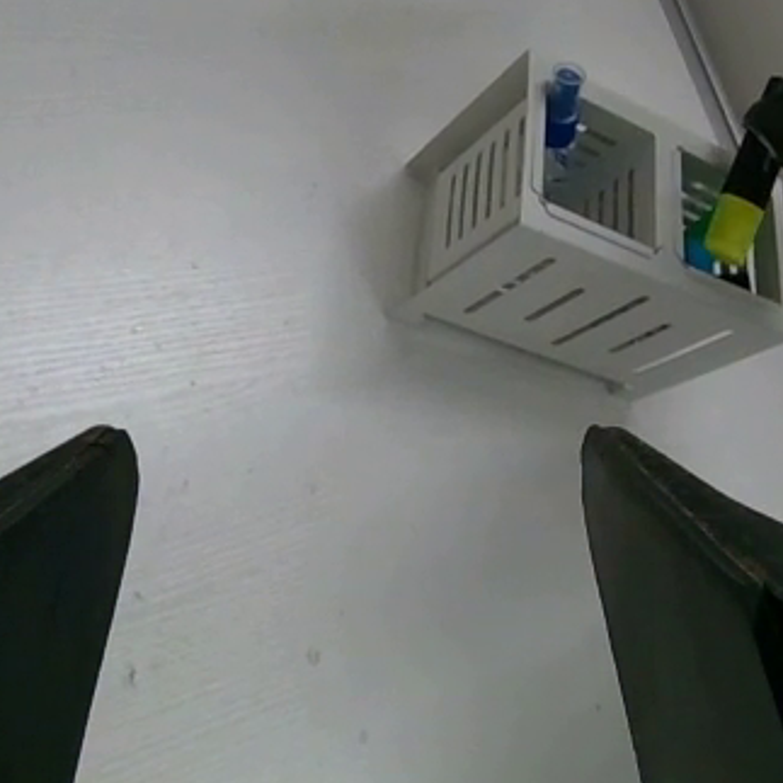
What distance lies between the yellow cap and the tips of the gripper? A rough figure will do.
around 391 mm
